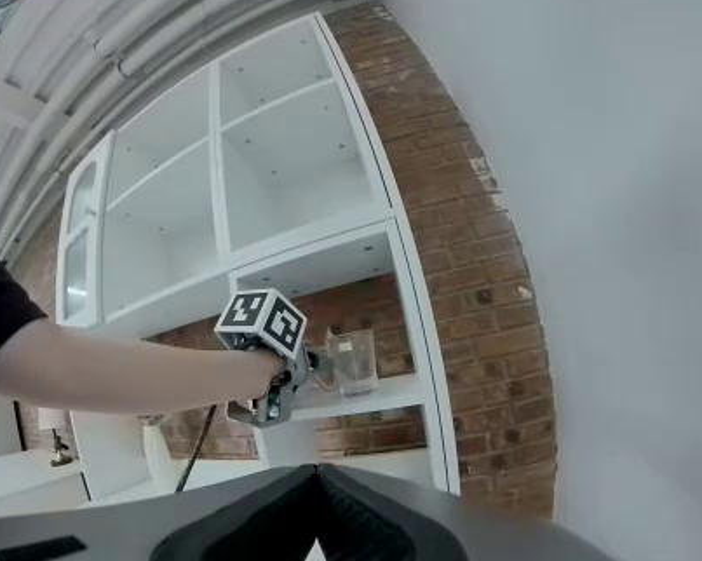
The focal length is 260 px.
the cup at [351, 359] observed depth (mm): 411
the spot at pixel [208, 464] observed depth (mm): 586
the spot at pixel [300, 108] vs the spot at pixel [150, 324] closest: spot at pixel [300, 108]
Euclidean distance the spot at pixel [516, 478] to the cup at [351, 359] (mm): 577
